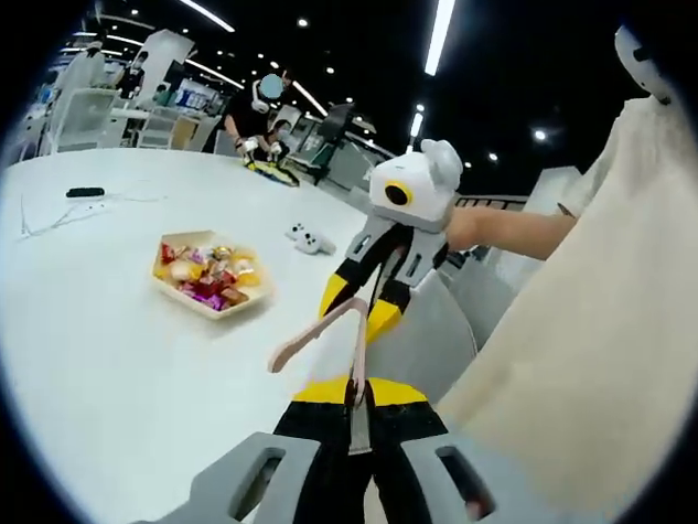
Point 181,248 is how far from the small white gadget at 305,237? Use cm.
34.7 cm or so.
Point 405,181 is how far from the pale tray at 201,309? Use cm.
27.2 cm or so.
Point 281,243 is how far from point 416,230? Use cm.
43.7 cm or so.
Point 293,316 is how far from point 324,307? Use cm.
17.6 cm or so.
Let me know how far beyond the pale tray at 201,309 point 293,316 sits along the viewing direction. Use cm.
by 12.8 cm
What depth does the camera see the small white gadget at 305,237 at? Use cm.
The depth is 62.1 cm.
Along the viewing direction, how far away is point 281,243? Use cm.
Its depth is about 58.9 cm.
